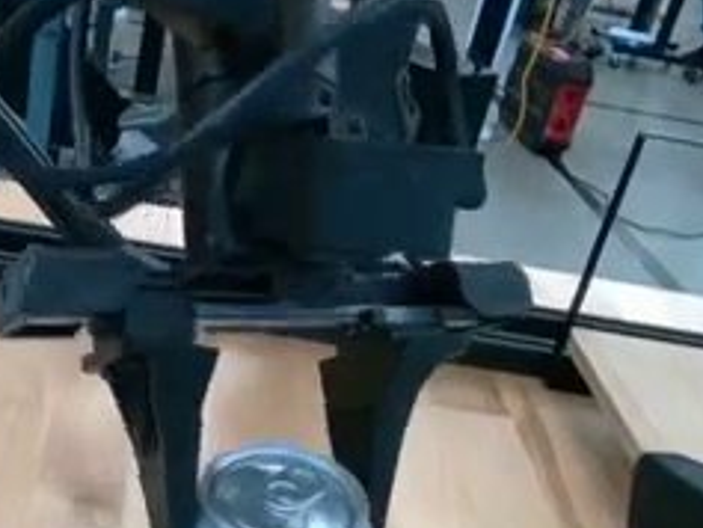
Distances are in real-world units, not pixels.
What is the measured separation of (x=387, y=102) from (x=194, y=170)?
6.3 centimetres

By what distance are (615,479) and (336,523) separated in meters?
0.339

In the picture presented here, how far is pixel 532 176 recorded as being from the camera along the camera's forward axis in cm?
385.4

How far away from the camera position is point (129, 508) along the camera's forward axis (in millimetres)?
462

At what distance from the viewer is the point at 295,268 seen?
306 millimetres

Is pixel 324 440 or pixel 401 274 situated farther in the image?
pixel 324 440

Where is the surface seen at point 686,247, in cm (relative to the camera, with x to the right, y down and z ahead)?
(110.7, -4.5, 350.5)

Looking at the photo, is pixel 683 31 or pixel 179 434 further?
pixel 683 31

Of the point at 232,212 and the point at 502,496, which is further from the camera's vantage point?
the point at 502,496

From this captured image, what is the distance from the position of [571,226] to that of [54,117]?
2.003 meters

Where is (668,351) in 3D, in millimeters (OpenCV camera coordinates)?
(204, 59, 676)

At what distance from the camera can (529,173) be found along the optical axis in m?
3.884

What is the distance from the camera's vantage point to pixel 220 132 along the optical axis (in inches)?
11.61

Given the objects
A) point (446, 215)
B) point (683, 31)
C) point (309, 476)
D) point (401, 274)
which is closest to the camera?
point (446, 215)

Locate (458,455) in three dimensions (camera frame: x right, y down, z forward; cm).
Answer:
(6.0, 11.3, 57.9)

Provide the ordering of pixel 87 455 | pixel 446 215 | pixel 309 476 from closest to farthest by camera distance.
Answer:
1. pixel 446 215
2. pixel 309 476
3. pixel 87 455

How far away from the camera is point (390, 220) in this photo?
27.8cm

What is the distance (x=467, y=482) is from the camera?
0.556 m

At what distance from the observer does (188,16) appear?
258 millimetres

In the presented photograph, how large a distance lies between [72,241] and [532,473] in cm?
32.1

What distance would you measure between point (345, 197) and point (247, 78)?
6.1cm

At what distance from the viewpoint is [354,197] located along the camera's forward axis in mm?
274
